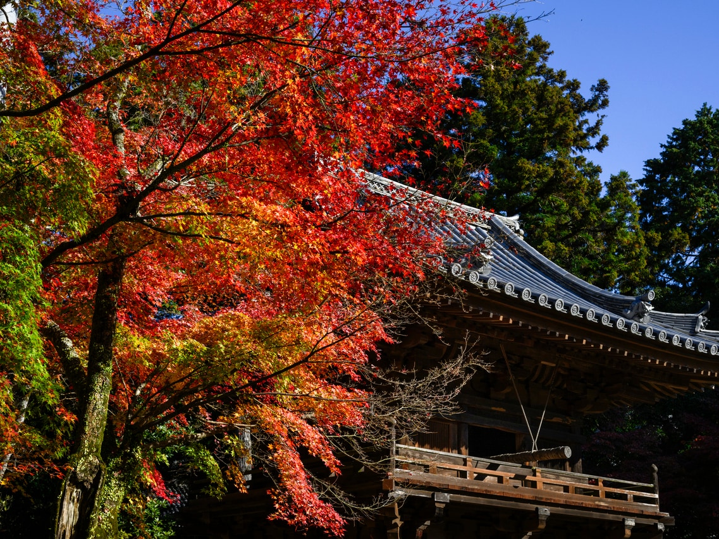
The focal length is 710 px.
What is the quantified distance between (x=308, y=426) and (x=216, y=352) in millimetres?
1910

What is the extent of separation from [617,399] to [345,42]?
1037cm

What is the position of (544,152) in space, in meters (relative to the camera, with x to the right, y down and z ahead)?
(6.24, -3.96, 24.04)

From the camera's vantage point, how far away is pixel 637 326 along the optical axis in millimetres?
11397

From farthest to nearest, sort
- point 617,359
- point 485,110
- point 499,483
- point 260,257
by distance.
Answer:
point 485,110, point 617,359, point 499,483, point 260,257

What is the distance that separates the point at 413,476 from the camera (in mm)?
9118

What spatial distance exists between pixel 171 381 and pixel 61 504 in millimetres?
2544

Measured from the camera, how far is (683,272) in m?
28.0

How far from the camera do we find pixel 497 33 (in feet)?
21.5

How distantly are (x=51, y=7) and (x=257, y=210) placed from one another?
325cm

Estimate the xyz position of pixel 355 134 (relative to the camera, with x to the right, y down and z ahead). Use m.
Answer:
(-0.04, -1.25, 6.57)

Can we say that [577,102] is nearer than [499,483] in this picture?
No

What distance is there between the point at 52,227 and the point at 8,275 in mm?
1672

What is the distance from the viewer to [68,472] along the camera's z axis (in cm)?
585

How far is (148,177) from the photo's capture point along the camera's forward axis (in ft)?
22.6

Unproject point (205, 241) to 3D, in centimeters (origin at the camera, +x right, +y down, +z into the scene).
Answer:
(-136, -25, 628)

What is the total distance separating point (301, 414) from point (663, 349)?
6948 mm

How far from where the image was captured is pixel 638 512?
11928 mm

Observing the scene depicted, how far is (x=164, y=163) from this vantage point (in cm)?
677

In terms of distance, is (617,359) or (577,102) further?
(577,102)

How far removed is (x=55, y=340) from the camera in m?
6.63

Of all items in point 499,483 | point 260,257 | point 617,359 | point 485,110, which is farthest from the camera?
point 485,110

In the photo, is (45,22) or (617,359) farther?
(617,359)
